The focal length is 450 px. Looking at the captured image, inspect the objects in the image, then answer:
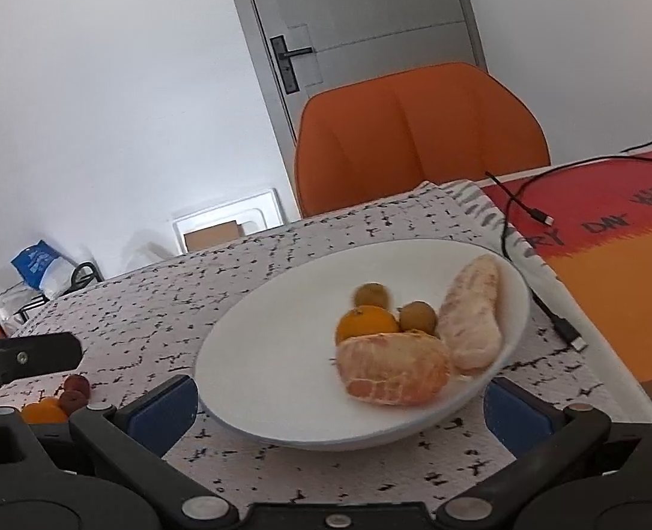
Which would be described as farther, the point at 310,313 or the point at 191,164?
the point at 191,164

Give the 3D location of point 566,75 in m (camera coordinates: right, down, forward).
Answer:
(0.657, -0.525, 1.027)

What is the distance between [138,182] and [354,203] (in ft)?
4.497

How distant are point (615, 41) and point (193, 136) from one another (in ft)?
5.067

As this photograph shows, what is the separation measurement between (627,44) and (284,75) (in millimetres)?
1259

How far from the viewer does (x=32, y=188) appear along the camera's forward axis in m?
1.803

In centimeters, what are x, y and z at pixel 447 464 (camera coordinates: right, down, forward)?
(5.7, 9.5, 19.2)

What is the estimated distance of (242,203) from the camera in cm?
183.4

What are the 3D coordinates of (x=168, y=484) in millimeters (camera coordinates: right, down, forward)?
(-25, 34, 61)

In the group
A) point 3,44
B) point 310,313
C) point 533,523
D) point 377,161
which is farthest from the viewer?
point 3,44

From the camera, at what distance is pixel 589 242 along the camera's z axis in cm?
34.6

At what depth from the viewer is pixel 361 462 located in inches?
8.27

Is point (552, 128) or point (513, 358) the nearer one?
point (513, 358)

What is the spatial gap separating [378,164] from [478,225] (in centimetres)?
42.3

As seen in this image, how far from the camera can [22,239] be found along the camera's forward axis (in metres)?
1.903

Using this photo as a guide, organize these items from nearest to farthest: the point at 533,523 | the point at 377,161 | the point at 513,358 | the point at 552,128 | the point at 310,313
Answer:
the point at 533,523 → the point at 513,358 → the point at 310,313 → the point at 377,161 → the point at 552,128

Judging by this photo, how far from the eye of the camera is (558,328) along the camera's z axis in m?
0.243

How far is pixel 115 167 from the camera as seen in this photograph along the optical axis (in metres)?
1.786

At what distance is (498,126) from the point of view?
776 millimetres

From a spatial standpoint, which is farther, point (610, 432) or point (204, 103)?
point (204, 103)

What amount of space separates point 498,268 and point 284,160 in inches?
62.89

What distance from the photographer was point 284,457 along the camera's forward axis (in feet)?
0.747

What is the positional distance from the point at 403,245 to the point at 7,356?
0.279 metres
